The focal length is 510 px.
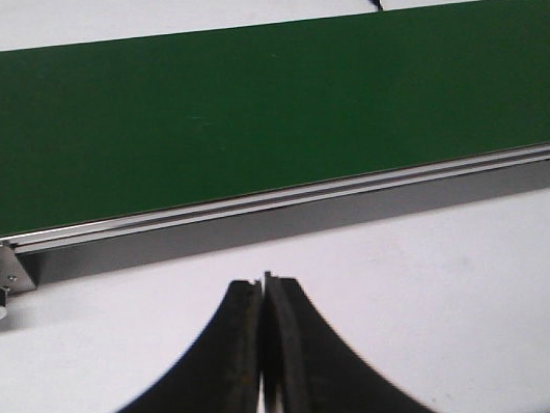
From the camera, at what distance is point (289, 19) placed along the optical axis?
513 mm

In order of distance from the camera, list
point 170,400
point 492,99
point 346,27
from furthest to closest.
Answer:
point 346,27 > point 492,99 > point 170,400

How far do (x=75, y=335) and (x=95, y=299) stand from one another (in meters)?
0.03

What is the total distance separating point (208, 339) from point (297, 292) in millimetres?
29

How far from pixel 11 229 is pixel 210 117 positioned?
0.464 feet

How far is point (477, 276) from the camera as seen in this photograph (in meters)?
0.38

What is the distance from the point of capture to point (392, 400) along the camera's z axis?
0.07 meters

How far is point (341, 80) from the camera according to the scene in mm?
376

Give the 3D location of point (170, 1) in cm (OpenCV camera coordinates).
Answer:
(-10.5, -20.6, 50.7)

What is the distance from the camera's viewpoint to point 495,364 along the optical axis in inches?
13.83

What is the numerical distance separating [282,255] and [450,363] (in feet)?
0.44

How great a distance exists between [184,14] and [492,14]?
0.28 meters

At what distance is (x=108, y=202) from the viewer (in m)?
0.30

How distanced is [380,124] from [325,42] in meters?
0.09

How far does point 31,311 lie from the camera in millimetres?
335

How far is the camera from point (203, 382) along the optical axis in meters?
0.07

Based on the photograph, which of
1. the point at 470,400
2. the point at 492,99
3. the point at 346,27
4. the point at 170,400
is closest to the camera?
the point at 170,400

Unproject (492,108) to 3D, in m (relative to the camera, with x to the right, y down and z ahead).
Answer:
(0.157, -0.071, 0.375)

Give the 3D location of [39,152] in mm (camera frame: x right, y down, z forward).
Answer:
(-148, -34, 318)

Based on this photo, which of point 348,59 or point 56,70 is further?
point 348,59

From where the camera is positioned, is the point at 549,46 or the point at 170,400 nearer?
the point at 170,400

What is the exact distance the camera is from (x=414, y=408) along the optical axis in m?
0.07

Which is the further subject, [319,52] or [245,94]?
[319,52]
